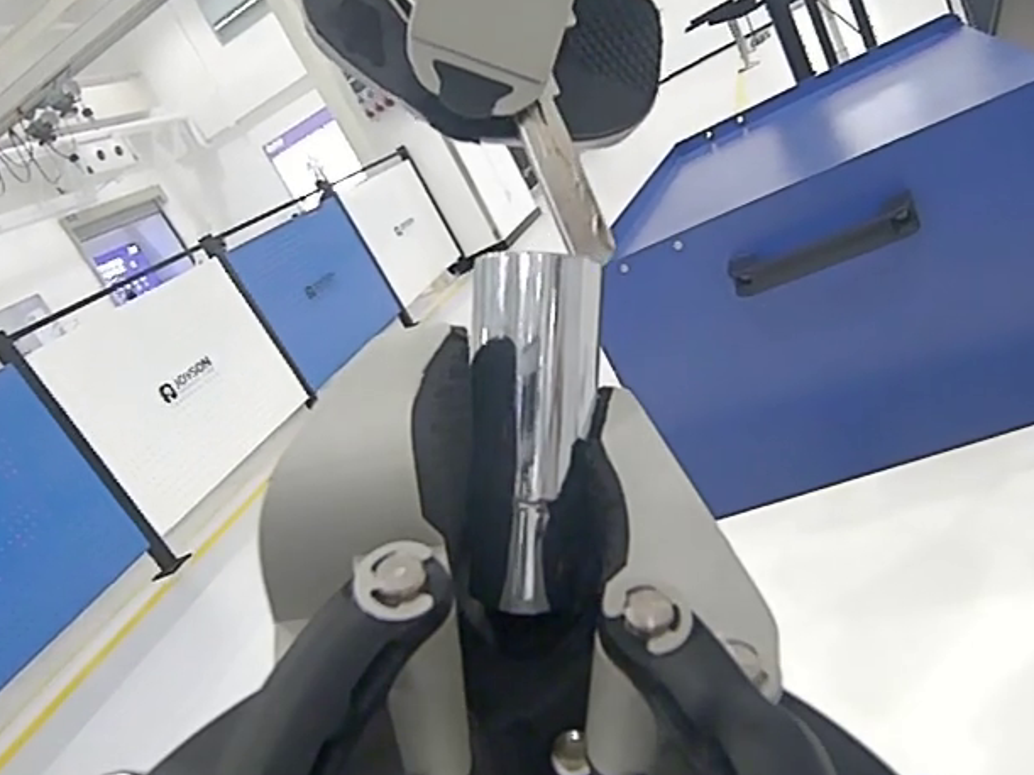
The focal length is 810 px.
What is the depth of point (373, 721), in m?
0.082
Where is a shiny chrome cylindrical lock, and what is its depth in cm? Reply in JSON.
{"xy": [528, 418], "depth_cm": 11.8}
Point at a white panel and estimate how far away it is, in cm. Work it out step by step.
Pixel: (158, 439)
Endpoints: (119, 306), (238, 466)
Size in the image = √((238 − 119)² + (466 − 306)²) = 199 px
Physical size ≈ 94.0 cm
Distance from the camera = focal length × physical size / size in the image = 810 × 94.0 / 199 = 382.6 cm
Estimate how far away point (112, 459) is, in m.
3.447
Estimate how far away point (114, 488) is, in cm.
338.1
